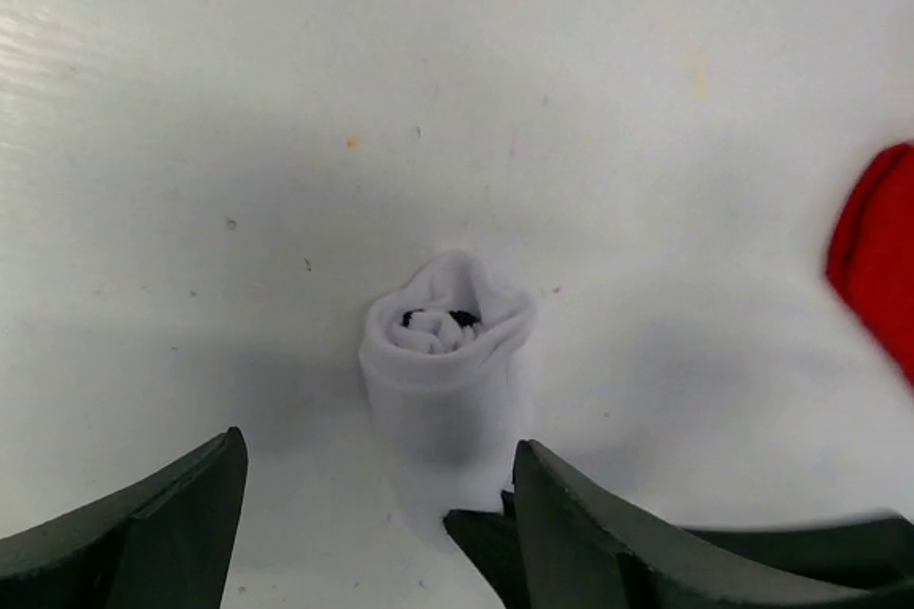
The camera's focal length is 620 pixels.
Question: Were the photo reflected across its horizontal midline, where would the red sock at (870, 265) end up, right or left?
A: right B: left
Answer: A: right

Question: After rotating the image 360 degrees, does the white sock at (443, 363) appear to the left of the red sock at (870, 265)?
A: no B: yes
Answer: B: yes

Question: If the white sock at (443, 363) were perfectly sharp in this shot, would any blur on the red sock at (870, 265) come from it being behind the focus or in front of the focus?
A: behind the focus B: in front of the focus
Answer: A: behind the focus

